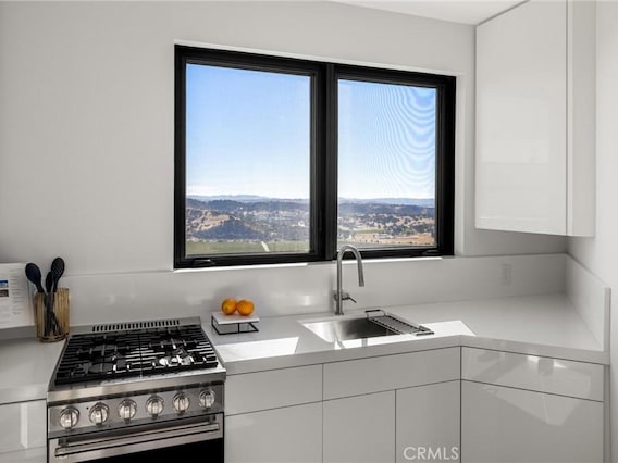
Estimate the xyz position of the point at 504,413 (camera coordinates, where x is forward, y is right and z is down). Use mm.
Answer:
(2068, 797, 744)

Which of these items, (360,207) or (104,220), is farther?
(360,207)

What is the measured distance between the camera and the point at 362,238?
2762 mm

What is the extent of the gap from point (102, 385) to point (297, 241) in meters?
1.29

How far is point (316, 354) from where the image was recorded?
6.11ft

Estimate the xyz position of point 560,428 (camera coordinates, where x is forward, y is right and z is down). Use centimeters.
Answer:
(199, 99, 78)

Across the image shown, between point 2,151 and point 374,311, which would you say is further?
point 374,311

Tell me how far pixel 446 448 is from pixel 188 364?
1.15 meters

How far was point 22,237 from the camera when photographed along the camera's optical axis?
2.06m

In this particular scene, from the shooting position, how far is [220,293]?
92.7 inches

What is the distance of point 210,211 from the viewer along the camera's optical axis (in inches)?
96.9

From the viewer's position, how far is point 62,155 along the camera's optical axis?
6.94 ft

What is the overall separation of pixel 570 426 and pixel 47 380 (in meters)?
1.90

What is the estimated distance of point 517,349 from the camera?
80.1 inches

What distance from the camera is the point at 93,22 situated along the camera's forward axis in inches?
84.4

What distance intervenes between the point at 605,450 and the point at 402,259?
1236mm

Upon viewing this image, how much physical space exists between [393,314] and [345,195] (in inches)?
27.1

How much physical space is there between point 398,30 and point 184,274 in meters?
1.69

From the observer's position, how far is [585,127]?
2.17m

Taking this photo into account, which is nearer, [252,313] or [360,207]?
[252,313]

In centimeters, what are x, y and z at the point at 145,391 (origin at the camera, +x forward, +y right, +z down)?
(161, -52, 51)
